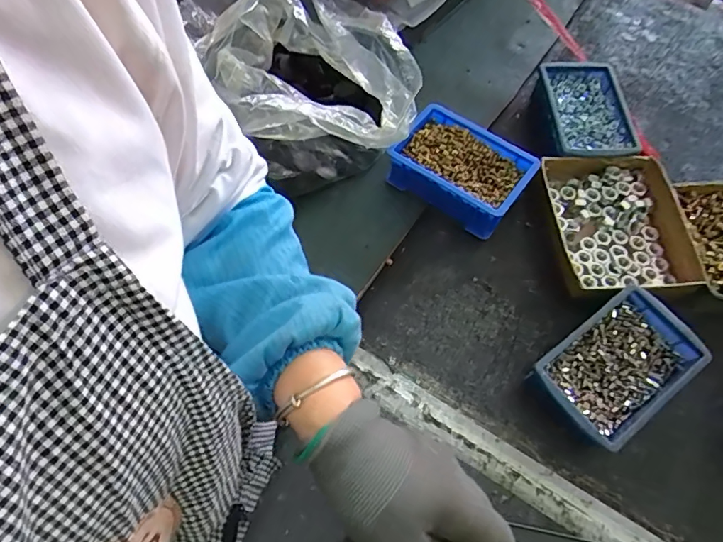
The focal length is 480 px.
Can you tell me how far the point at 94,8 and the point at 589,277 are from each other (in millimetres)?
492

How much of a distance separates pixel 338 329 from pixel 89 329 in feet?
0.542

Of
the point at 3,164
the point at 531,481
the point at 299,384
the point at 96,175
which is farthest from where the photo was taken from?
the point at 531,481

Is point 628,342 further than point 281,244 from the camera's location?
Yes

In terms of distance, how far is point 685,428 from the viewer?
466 mm

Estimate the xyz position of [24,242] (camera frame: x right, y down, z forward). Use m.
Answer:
(-0.102, -0.009, 0.144)

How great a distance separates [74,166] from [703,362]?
514 millimetres

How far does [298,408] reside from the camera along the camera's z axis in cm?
28.4

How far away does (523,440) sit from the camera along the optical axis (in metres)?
0.456

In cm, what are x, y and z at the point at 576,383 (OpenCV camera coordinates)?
(20.5, 10.7, 45.4)

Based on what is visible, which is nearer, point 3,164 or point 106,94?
point 3,164

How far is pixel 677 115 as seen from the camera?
2.120 feet

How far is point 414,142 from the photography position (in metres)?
0.538

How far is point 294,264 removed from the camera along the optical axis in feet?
1.080

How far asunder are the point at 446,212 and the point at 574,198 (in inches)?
5.79

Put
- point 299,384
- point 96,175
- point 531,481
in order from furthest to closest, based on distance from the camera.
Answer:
point 531,481 → point 299,384 → point 96,175

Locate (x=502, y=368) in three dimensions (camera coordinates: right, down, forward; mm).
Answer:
(143, 99, 481)

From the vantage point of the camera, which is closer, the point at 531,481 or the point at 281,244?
the point at 281,244

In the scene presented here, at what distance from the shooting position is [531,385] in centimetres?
47.2

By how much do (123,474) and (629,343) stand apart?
454 mm

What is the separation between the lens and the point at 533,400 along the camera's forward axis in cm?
46.6

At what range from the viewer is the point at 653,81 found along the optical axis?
67.1cm

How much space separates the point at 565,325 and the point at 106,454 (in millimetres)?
448
